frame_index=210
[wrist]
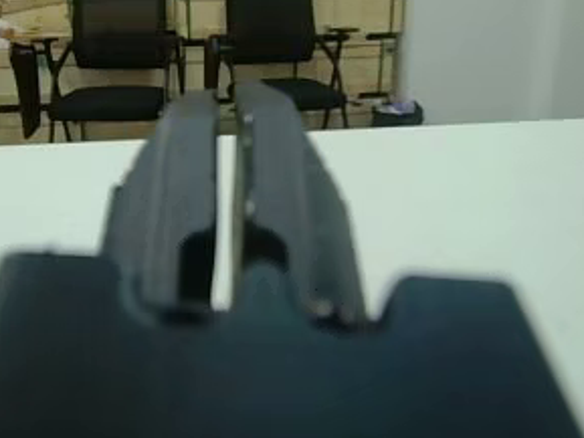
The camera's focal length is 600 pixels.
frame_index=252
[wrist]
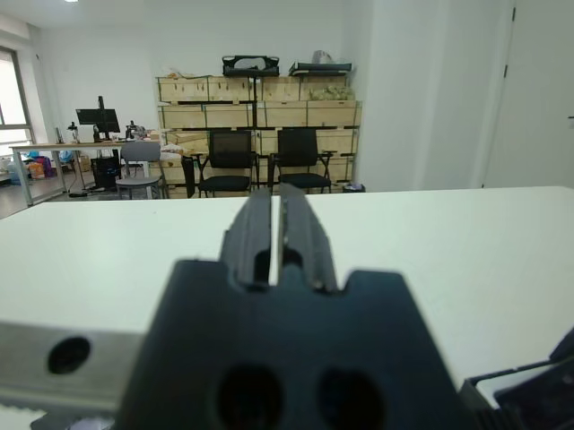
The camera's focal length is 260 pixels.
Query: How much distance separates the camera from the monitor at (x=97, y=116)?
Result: approx. 3.21m
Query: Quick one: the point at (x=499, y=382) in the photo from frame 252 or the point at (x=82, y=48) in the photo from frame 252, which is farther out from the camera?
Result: the point at (x=82, y=48) in the photo from frame 252
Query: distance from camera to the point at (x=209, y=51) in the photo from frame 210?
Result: approx. 2.76m
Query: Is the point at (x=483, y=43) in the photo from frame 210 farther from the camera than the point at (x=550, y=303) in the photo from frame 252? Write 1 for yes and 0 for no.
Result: 1
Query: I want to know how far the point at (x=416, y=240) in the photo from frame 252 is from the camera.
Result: approx. 0.43m
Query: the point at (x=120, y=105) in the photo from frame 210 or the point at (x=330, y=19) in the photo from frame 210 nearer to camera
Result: the point at (x=120, y=105) in the photo from frame 210
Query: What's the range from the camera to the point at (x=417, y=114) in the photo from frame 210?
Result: approx. 2.85m
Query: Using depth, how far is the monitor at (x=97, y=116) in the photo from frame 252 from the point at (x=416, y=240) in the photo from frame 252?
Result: approx. 3.88m
